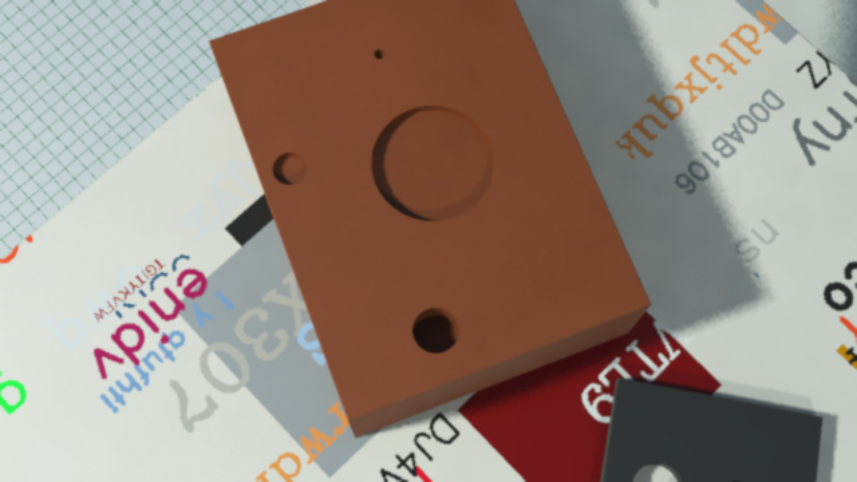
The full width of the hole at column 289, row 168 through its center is 0.6 in.
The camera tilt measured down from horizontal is 74 deg.
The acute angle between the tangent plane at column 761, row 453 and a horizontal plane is 0 deg.
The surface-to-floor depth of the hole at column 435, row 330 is 0.7 in.
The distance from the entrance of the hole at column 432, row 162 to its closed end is 0.2 in.
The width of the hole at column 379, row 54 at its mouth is 0.2 in.
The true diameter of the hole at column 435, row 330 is 0.8 in.
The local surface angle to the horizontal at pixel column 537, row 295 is 0 deg.
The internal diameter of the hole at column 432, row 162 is 2.2 in.
